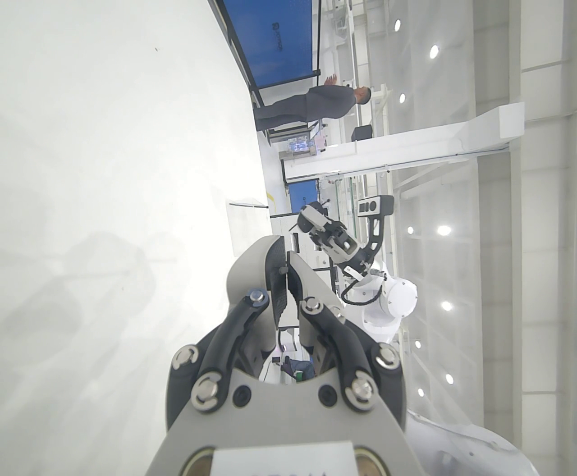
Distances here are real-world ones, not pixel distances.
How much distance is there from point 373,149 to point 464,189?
4.158 feet

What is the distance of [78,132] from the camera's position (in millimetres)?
122

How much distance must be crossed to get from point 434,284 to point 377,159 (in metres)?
2.186

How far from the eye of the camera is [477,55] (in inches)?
82.71

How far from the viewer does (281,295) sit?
115mm

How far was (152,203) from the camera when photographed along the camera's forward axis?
7.08 inches

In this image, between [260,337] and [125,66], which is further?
[125,66]

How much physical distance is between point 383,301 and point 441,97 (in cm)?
355.1

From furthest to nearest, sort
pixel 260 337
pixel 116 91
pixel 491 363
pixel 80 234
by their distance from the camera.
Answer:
pixel 491 363 → pixel 116 91 → pixel 80 234 → pixel 260 337

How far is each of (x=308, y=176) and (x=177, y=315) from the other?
306.0 cm

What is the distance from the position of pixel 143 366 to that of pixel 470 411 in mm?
4439

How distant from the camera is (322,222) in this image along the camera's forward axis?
331 mm

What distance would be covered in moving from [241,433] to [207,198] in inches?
10.84

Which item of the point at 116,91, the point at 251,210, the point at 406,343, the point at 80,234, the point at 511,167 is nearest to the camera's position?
the point at 80,234

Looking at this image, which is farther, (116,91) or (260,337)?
(116,91)

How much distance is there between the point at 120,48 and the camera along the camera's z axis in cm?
15.8

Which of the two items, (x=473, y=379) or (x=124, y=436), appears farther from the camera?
(x=473, y=379)

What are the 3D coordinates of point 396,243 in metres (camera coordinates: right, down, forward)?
(2.207, -0.121, 4.018)

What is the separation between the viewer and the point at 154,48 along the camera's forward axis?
0.201 m

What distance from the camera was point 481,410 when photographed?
2.630 meters

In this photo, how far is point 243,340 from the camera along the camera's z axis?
0.079m

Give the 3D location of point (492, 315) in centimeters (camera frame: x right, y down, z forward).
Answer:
(263.8, 82.3, 250.6)

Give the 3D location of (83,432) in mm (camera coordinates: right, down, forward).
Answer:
(-106, 97, 101)
